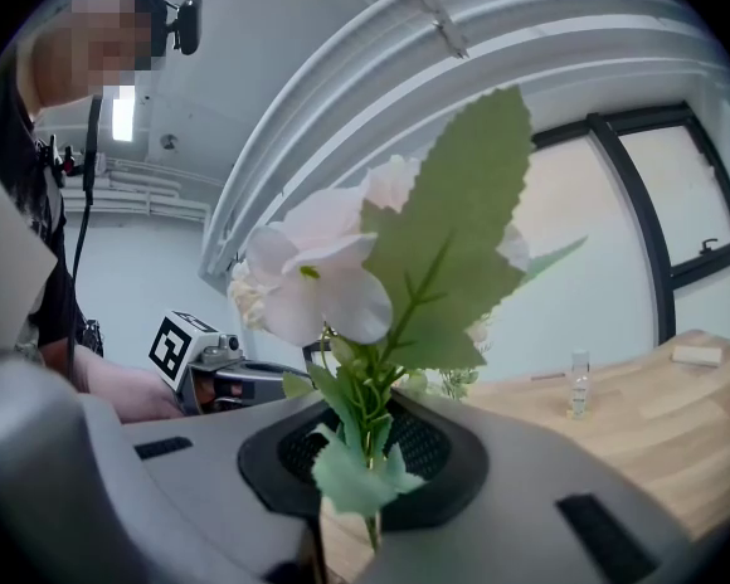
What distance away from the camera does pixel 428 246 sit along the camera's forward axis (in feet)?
0.252

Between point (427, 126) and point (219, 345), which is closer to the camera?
point (219, 345)

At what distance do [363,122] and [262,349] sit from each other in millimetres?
2268

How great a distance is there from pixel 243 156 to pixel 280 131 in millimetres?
260

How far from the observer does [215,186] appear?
6.343 ft

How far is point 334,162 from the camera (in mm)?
1063

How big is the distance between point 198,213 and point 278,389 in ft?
9.338

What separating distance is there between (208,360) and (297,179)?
1314mm

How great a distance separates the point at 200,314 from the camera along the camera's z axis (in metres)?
1.961

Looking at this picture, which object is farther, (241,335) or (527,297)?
(241,335)

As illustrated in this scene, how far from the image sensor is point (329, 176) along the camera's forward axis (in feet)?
3.824

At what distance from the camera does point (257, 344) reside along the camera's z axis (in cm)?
206.8

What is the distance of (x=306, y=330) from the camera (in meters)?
0.094

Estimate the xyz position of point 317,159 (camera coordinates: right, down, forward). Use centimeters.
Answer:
(-29.0, -82.3, 102.6)

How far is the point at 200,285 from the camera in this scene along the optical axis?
2.034 m

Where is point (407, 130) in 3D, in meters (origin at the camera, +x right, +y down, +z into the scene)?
(0.220, -0.847, 0.813)

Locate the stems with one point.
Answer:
(368, 451)

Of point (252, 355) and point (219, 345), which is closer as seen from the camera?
point (219, 345)
